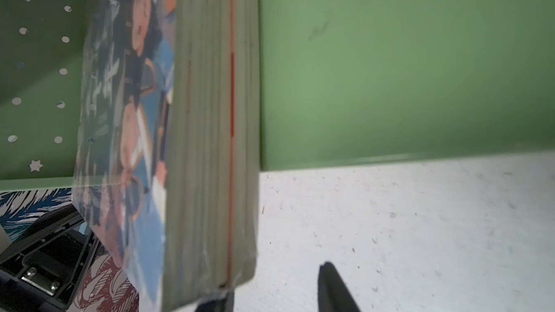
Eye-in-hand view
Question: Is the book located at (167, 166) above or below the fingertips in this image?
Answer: Above.

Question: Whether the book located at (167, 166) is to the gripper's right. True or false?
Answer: False.

